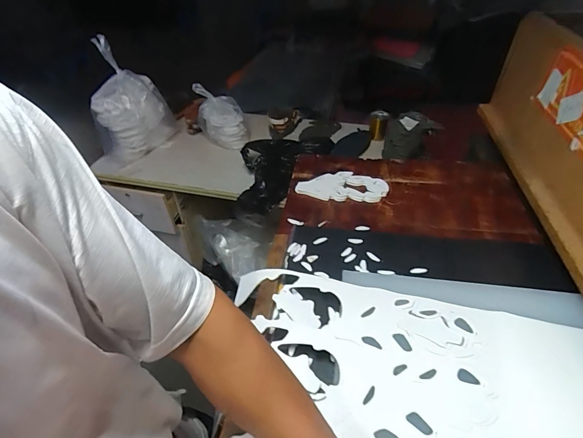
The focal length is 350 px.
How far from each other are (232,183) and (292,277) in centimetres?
71.9

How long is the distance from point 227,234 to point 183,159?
353 millimetres

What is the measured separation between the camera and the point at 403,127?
1114 millimetres

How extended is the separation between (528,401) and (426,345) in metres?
0.14

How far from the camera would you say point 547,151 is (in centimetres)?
73.4

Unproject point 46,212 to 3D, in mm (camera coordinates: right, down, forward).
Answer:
(-164, -5, 233)

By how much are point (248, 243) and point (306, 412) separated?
3.665 ft

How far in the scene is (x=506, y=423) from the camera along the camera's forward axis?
460 mm

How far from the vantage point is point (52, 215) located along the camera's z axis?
9.33 inches

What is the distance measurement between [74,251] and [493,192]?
0.90m

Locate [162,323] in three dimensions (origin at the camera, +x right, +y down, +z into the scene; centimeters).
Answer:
(-11.4, 9.2, 30.8)

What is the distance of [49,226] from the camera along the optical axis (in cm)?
23.5

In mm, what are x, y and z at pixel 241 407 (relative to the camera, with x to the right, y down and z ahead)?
(-48, 182, 336)

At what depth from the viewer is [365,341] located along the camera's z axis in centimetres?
55.9

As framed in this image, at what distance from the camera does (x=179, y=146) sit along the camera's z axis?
4.756ft

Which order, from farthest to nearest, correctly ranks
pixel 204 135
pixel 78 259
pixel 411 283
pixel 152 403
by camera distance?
pixel 204 135 > pixel 411 283 > pixel 152 403 > pixel 78 259

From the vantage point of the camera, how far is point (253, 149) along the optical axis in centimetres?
121.7

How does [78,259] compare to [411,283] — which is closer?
[78,259]

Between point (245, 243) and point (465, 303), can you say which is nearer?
point (465, 303)

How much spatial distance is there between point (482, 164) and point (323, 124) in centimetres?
75.6

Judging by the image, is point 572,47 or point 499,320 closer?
point 499,320

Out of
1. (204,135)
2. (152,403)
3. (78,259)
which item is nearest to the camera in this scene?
(78,259)

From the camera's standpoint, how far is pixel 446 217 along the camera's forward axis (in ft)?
2.68
